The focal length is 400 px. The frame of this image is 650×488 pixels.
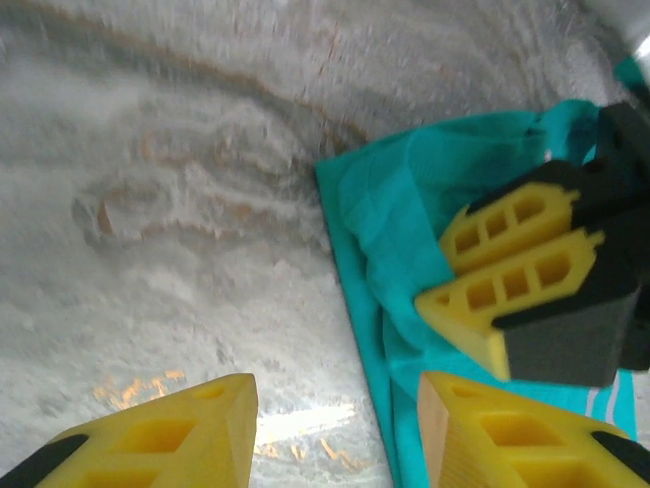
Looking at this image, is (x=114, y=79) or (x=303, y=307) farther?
(x=303, y=307)

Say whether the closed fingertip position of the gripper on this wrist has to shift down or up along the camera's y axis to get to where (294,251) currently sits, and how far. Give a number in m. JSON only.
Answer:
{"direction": "up", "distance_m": 0.032}

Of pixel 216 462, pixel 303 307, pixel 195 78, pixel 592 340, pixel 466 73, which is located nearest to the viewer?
pixel 216 462

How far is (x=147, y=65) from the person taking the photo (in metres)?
0.128

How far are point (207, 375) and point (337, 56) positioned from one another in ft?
0.447

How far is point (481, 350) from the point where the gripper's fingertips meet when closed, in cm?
6.0

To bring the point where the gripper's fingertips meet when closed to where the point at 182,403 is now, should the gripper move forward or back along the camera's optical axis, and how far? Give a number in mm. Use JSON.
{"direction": "back", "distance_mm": 18}

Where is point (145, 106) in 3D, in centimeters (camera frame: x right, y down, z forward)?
(-6.0, -4.5, 12.9)

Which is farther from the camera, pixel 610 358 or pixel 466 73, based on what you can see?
pixel 466 73

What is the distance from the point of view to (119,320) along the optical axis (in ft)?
0.418

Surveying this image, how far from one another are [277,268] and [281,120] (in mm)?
58

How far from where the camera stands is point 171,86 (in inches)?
5.21

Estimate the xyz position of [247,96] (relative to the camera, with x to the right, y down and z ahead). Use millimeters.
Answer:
(-30, -55, 146)

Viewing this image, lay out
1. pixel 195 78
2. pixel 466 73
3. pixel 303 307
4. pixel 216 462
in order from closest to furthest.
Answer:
pixel 216 462 → pixel 195 78 → pixel 303 307 → pixel 466 73

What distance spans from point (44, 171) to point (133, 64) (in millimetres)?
43

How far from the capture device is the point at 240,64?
14.4cm

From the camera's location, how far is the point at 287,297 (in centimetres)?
15.9

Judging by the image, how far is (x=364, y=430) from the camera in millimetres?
182

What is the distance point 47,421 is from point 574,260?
0.534 feet

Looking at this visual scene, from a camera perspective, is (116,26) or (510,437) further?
(116,26)

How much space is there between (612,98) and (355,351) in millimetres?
277

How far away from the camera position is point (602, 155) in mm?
141

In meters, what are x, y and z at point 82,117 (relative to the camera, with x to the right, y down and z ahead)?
(-0.075, -0.039, 0.120)

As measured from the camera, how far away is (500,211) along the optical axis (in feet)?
0.466

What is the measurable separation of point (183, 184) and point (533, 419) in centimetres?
12.0

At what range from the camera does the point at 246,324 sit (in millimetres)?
150

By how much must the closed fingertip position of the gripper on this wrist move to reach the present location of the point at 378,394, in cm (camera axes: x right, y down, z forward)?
(2.1, 3.3, 8.8)
